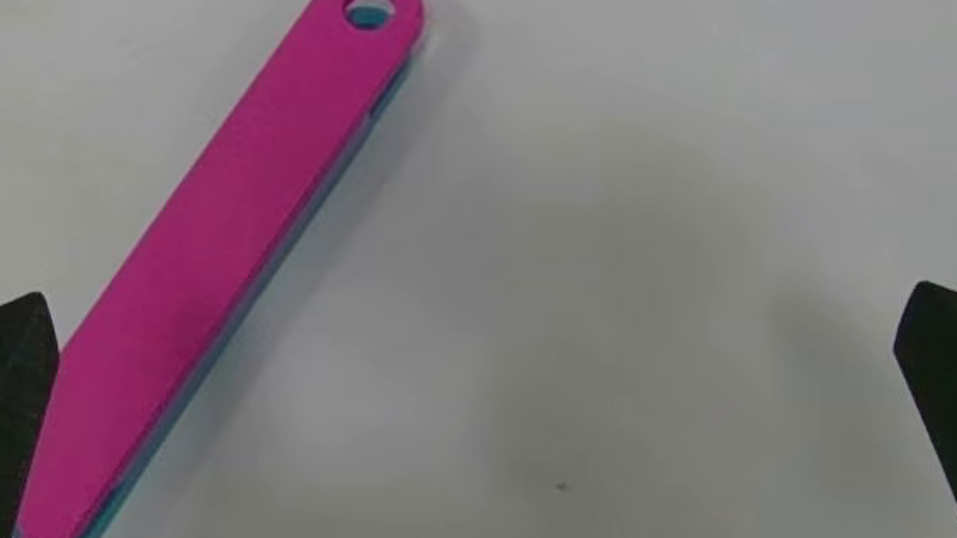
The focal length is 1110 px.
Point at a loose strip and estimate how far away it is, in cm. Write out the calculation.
Location: (223, 257)
Endpoints: (136, 245), (245, 318)
Span in pixels = √((245 - 136)² + (318 - 245)²) = 131 px
True span ≈ 2.2 cm
Depth = focal length × true span / span in pixels = 1110 × 2.2 / 131 = 18.6 cm
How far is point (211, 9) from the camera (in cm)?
21.3
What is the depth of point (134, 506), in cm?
18.8
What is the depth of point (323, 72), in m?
0.194
